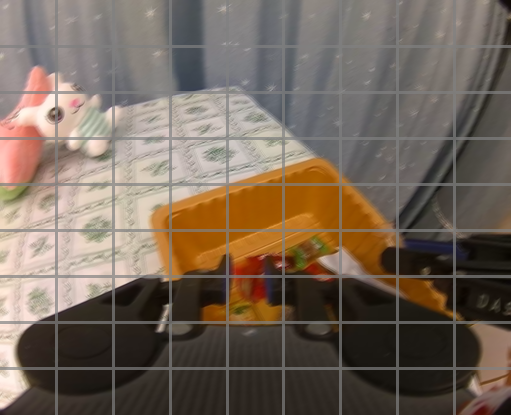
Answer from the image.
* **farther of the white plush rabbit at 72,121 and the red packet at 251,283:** The white plush rabbit
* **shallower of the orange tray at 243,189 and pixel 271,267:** Pixel 271,267
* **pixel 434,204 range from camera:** 35.3 inches
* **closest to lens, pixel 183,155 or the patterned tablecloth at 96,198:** The patterned tablecloth at 96,198
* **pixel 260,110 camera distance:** 18.8 inches
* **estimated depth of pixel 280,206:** 11.1 inches
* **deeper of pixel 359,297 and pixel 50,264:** Pixel 50,264
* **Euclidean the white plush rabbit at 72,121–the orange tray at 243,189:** 12.7 inches
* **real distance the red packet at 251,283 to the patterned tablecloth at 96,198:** 10.0 inches
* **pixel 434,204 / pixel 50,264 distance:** 52.9 inches
